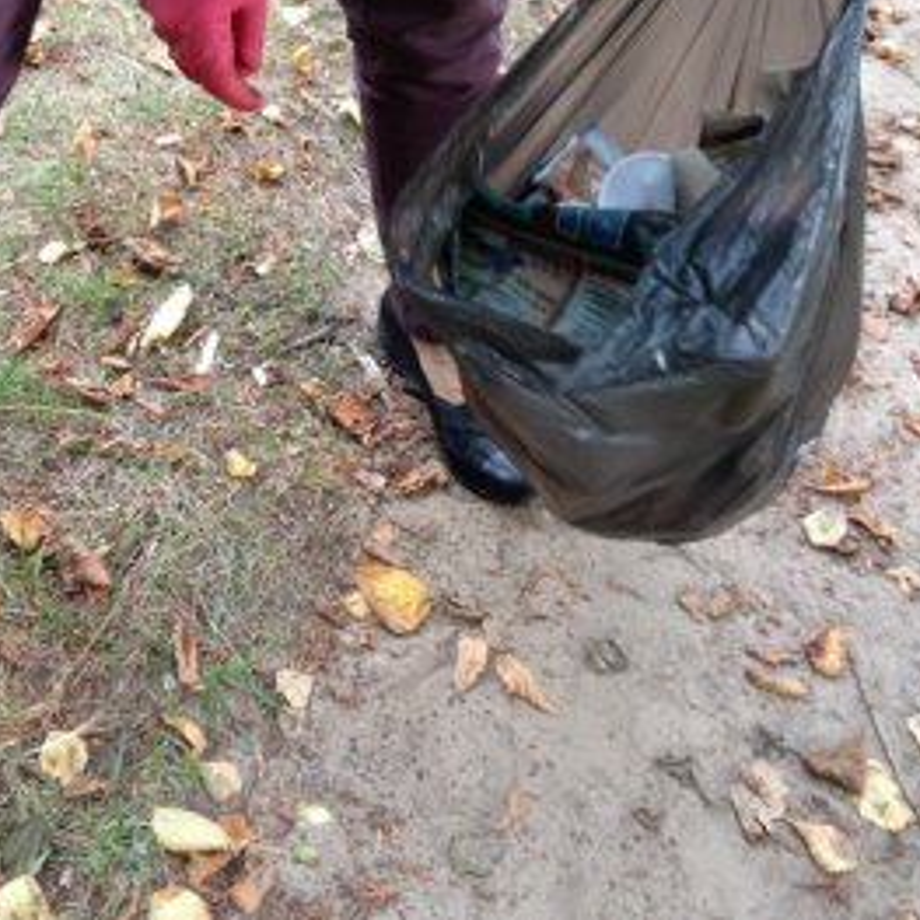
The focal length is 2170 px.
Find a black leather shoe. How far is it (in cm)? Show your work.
Location: (453, 425)
Endpoints: (383, 295), (512, 501)
Span in the image = sqrt((512 - 383)^2 + (501 - 295)^2) = 243 px
Physical span: about 23.6 cm
Depth = focal length * physical span / span in the image = 2170 * 23.6 / 243 = 210.7 cm
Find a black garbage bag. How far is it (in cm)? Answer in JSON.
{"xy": [687, 292], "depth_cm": 159.6}
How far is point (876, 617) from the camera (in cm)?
210.5
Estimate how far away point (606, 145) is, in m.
1.969
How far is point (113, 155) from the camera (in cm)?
245.1
